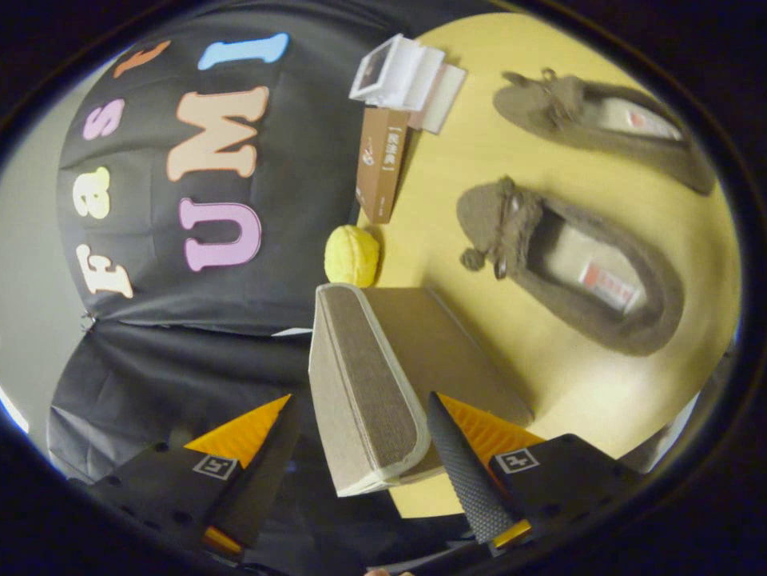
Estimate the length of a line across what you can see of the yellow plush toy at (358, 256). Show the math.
Real span ≈ 12.6 cm
Endpoints: (325, 250), (378, 260)
Span in pixels = √((378 - 325)² + (260 - 250)²) = 54 px
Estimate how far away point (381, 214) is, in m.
0.541
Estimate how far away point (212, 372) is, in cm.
87.4
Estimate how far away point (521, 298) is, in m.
0.234
